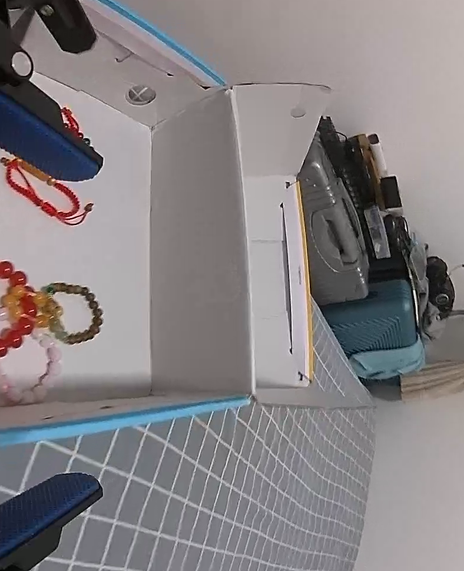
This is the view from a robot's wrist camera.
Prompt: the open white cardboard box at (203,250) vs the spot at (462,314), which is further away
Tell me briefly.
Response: The spot at (462,314) is the farther one.

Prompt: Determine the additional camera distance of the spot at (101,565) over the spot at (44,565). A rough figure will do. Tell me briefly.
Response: by 0.05 metres

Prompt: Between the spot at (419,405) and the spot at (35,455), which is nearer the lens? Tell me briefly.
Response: I'd say the spot at (35,455).

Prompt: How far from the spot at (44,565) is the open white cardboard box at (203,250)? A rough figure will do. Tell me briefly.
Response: 0.33 metres or so.

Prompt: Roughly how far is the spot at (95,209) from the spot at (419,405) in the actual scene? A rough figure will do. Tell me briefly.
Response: It comes to 1.26 metres.

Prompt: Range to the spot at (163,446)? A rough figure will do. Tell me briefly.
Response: That's 0.36 metres.

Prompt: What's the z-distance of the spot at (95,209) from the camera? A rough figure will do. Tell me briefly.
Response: Roughly 0.33 metres.

